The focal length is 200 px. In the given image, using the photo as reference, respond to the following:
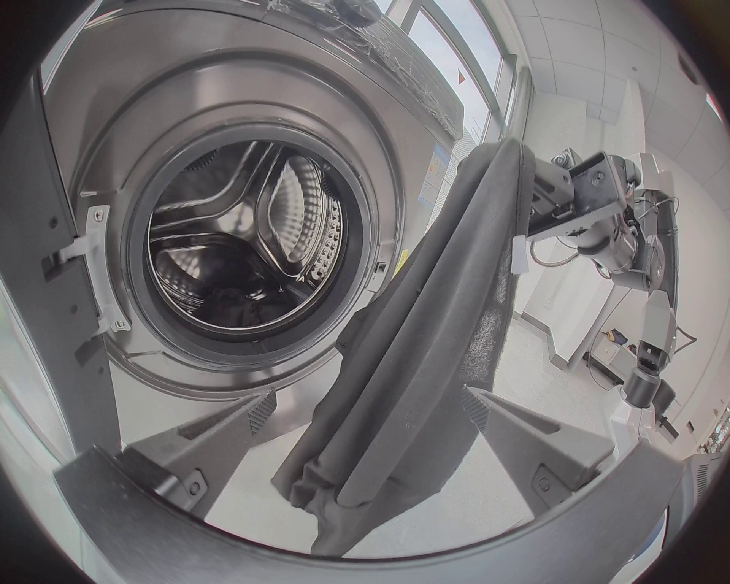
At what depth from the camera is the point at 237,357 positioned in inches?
9.58

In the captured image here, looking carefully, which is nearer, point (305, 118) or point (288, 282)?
point (305, 118)

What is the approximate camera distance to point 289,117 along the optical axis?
0.149m

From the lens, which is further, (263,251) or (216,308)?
(263,251)

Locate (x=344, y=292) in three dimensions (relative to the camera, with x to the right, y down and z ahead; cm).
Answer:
(-3.5, 0.1, 34.1)

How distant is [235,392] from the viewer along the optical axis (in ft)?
0.841

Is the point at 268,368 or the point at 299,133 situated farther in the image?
the point at 268,368

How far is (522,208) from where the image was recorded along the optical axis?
9.6 cm

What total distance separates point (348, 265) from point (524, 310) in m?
2.691

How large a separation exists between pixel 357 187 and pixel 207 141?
18.0 centimetres

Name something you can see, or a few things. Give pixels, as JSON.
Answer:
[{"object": "cloth", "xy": [426, 358]}]

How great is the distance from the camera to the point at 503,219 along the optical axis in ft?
0.315

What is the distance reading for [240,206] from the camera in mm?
381

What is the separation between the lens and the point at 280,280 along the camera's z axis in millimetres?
552

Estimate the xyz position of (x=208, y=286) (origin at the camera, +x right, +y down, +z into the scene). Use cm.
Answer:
(-40.1, -1.3, 42.7)

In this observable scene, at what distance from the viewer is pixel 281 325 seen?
0.342 meters

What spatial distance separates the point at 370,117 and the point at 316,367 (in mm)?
410

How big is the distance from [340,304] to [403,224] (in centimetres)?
17.7
